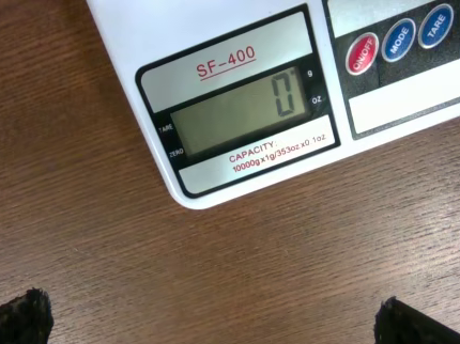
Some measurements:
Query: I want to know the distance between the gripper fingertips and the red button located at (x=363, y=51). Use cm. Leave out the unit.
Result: 11.2
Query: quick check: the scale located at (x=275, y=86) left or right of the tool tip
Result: right
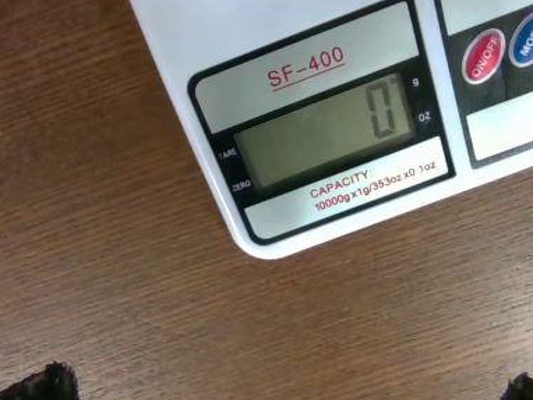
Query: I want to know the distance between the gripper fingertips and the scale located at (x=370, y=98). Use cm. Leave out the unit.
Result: 8.7
